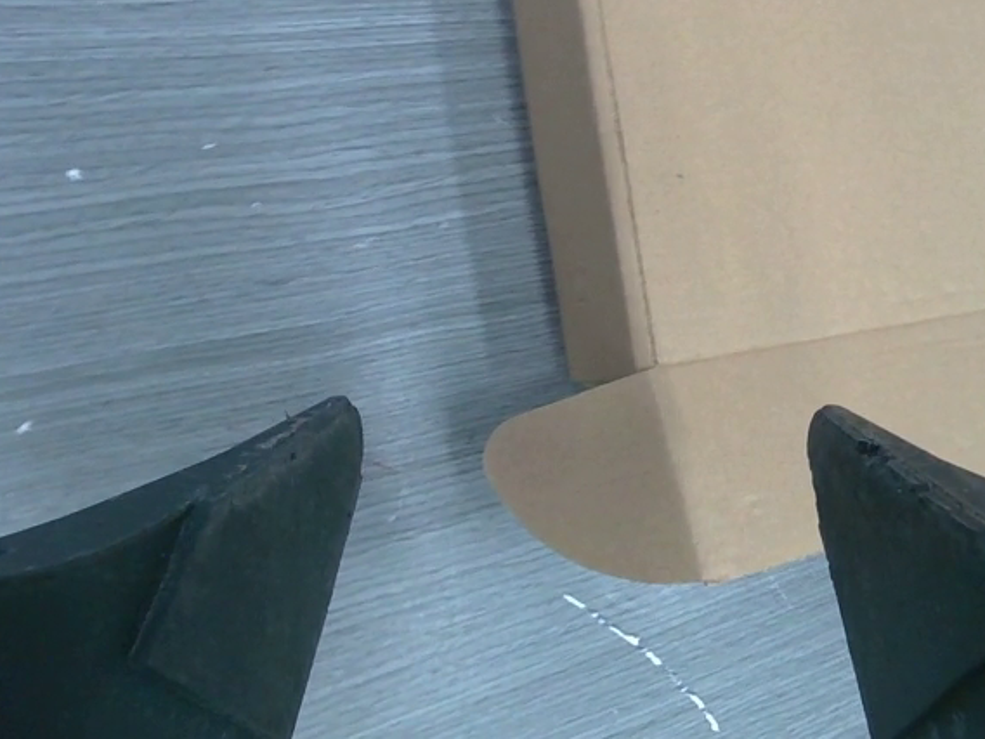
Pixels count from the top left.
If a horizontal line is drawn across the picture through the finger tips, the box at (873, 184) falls above it.
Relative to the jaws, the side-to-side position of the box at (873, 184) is 9.1 cm right.
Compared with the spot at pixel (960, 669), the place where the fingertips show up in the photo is higher.
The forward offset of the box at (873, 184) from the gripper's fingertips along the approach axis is 10.4 cm.
